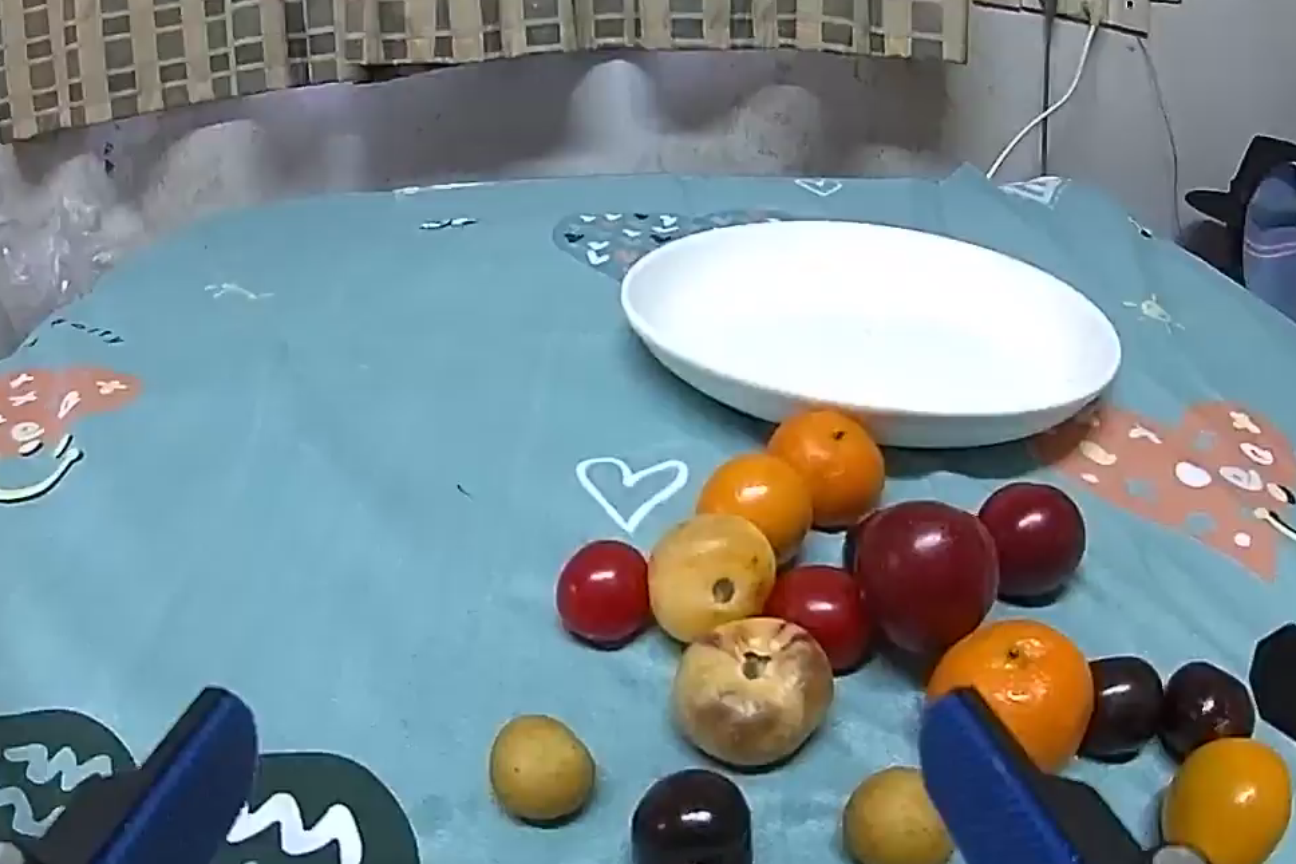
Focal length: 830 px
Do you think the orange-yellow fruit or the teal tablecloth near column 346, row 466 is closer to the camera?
orange-yellow fruit
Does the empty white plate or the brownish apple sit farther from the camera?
empty white plate
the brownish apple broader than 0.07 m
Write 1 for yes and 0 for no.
0
